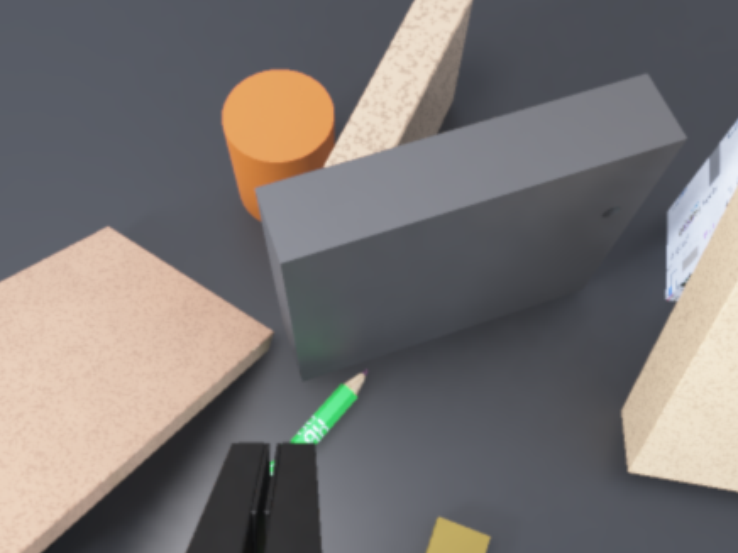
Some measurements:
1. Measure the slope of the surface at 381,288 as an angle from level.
90°
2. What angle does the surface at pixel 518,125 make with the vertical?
90°
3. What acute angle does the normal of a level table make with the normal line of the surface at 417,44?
0°
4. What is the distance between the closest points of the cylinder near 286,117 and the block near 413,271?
4.0 cm
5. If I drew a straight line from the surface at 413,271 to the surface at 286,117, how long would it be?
8.7 cm
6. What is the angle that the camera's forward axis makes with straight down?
24°
